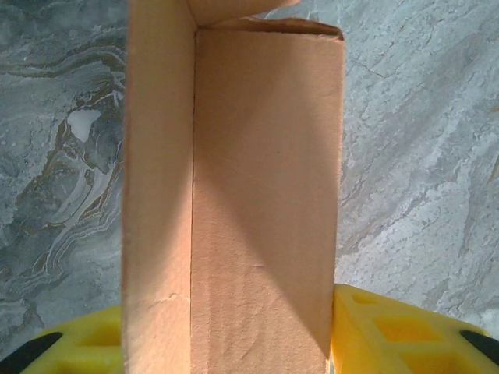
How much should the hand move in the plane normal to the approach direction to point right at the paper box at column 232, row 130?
0.007 meters left, then 0.051 meters up
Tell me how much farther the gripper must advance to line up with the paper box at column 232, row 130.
0.010 meters
